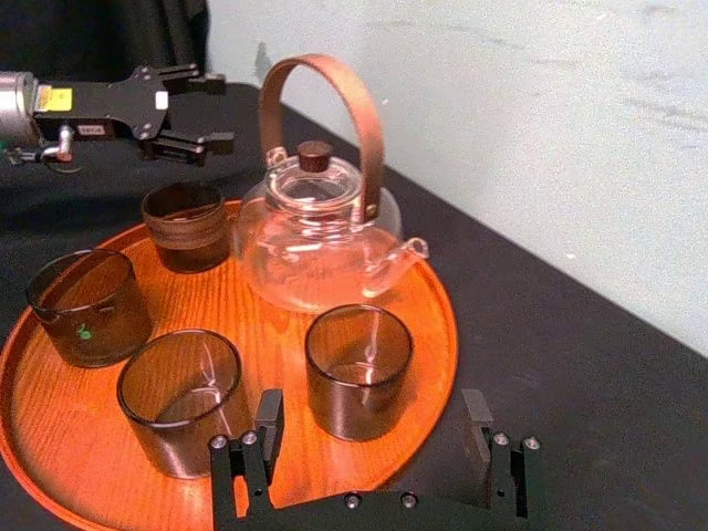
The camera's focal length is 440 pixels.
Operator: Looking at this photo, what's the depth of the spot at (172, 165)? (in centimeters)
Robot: 57 cm
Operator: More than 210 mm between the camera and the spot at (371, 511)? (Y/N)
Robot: N
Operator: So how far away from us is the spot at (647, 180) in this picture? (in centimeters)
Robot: 34 cm
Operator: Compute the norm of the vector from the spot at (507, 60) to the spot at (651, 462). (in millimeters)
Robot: 346 mm
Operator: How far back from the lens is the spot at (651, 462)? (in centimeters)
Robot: 27 cm
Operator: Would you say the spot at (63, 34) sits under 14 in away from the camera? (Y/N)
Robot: N
